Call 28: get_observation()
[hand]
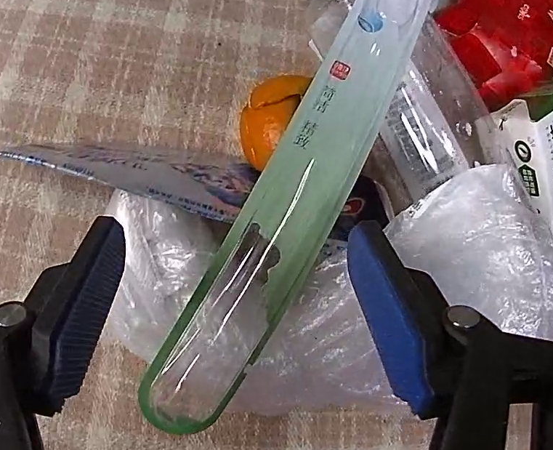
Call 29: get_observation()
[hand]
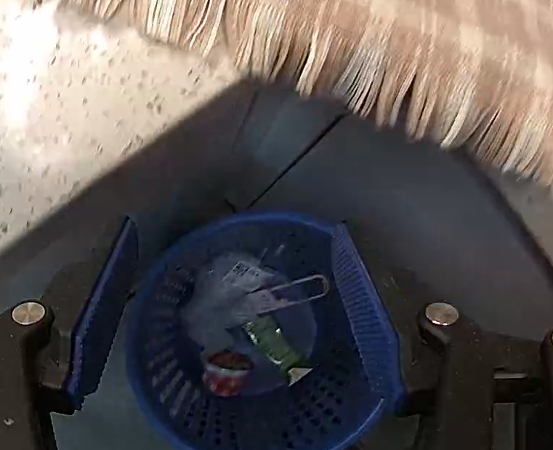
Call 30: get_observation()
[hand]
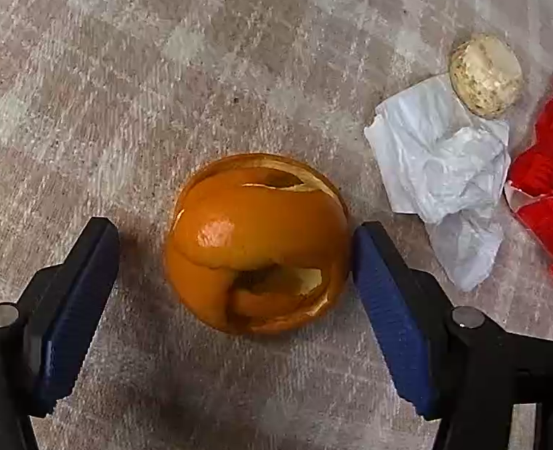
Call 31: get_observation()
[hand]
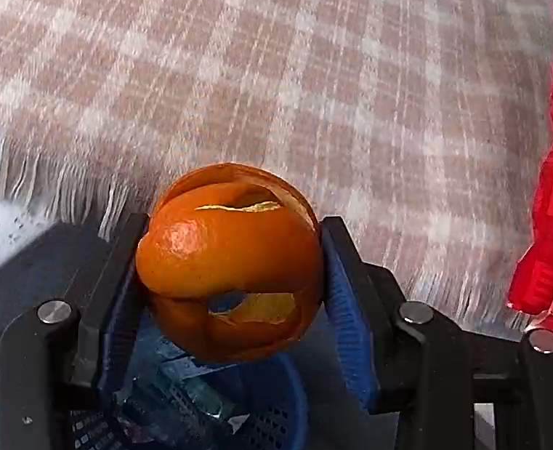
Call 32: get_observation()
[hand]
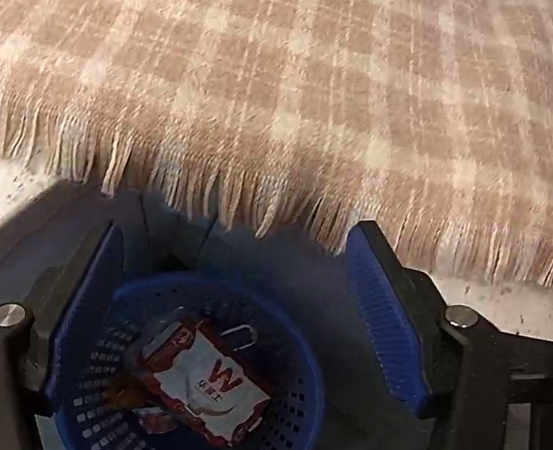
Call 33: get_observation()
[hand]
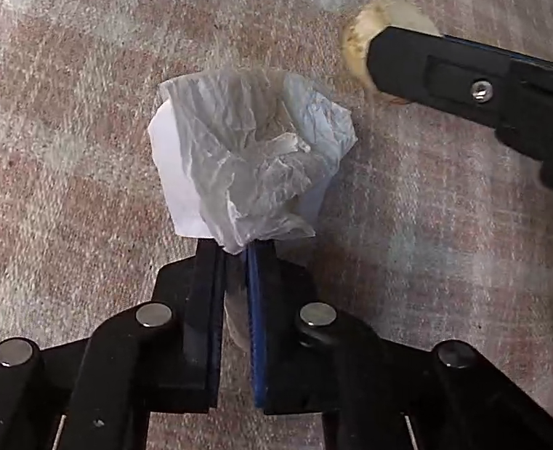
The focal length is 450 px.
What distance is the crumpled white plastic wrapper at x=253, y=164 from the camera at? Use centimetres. 10.6
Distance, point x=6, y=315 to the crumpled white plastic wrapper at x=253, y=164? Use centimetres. 8.2
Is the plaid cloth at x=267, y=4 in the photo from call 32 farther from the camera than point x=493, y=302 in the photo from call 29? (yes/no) No
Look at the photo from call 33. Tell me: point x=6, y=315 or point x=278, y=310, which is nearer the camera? point x=278, y=310
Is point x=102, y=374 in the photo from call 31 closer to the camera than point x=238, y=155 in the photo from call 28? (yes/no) Yes
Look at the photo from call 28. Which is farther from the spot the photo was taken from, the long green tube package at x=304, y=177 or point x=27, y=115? point x=27, y=115
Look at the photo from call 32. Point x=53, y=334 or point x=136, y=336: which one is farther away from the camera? point x=136, y=336
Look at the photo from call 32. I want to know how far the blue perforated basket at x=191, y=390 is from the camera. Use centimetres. 50.0
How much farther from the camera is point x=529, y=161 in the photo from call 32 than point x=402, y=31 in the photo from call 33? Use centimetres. 7.6
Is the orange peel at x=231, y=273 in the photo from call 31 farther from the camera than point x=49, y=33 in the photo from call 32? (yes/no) No
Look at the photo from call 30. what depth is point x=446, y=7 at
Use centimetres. 17.6
